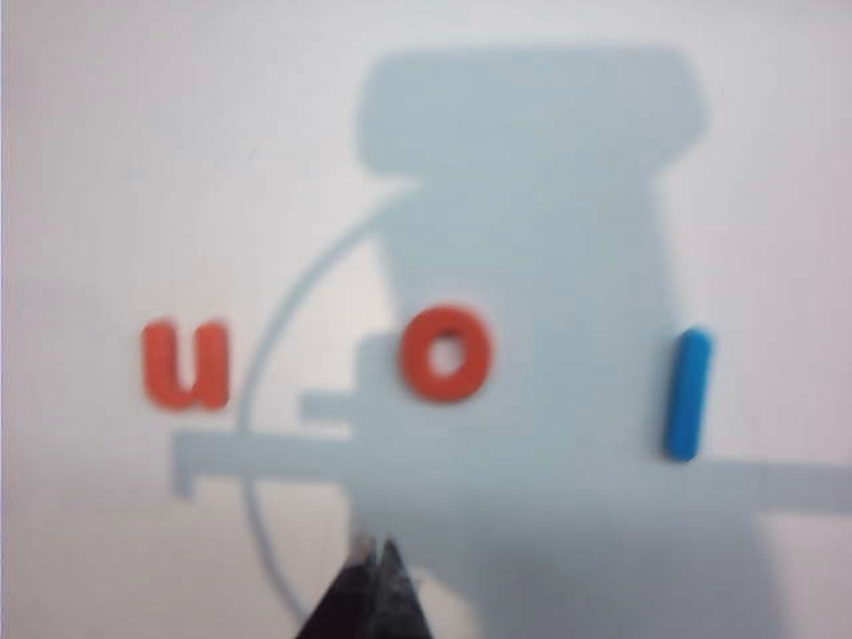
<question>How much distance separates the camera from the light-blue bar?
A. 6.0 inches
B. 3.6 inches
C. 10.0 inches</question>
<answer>A. 6.0 inches</answer>
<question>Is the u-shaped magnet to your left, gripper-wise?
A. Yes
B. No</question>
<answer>A. Yes</answer>
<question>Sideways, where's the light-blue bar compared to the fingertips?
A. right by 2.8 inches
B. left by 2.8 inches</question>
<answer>A. right by 2.8 inches</answer>
